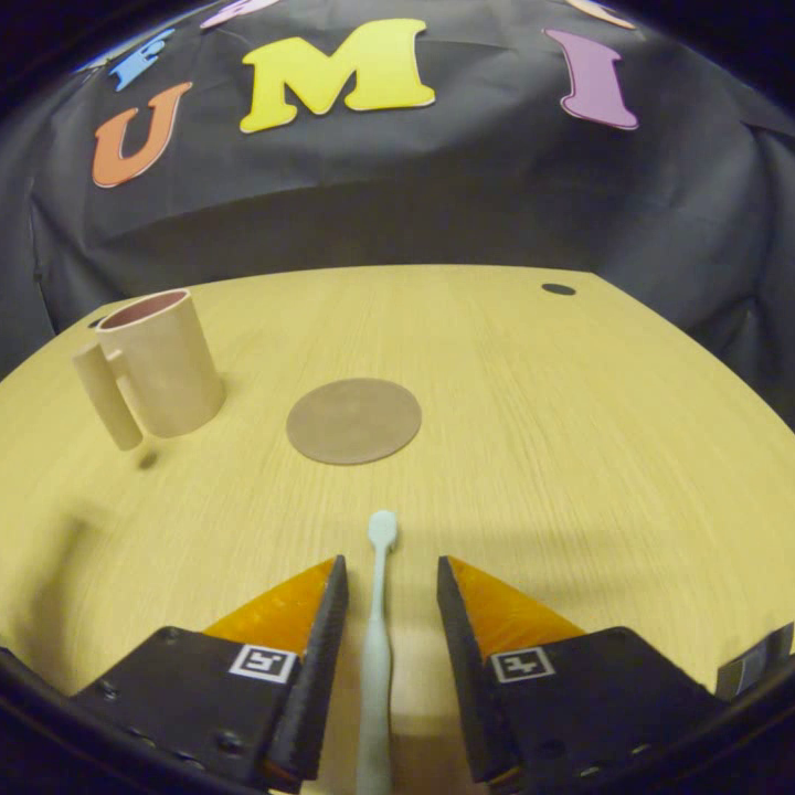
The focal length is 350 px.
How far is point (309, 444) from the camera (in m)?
0.218
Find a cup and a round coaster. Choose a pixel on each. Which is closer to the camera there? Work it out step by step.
Cup: at (147, 373), depth ≈ 17.9 cm
Round coaster: at (353, 421), depth ≈ 23.7 cm
Depths: 17.9 < 23.7
Closer to the camera: cup
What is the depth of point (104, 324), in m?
0.169
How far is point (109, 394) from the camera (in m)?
0.144
